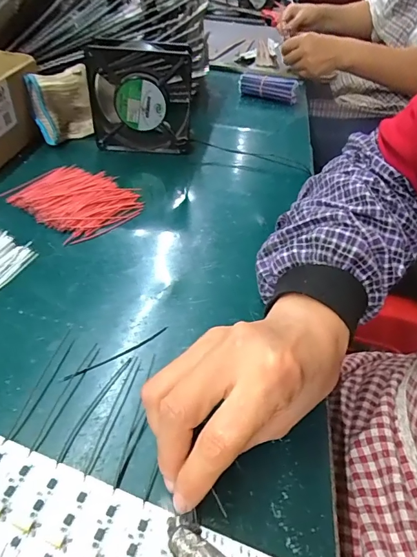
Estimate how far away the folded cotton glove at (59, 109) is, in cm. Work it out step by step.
Edges: (40, 75), (53, 146)
True span: about 9.1 cm
Span in pixels = sqrt((53 - 40)^2 + (146 - 75)^2) = 72 px
Focal length: about 390 px
Distance = focal length * true span / span in pixels = 390 * 9.1 / 72 = 49.3 cm
